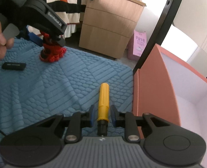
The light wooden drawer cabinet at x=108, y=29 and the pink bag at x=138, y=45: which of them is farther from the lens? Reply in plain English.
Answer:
The pink bag is farther.
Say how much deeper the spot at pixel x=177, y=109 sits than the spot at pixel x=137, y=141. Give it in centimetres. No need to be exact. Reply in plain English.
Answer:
Something like 4 cm.
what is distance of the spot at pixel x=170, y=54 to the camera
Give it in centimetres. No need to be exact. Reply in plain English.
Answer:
It's about 22 cm away.
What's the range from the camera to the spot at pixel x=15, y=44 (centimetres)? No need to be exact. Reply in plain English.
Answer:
I'd estimate 22 cm.
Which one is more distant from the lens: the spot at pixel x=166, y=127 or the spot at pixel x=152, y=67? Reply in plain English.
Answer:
The spot at pixel x=152, y=67 is further away.
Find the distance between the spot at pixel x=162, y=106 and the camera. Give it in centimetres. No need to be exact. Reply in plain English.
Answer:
About 13 cm.
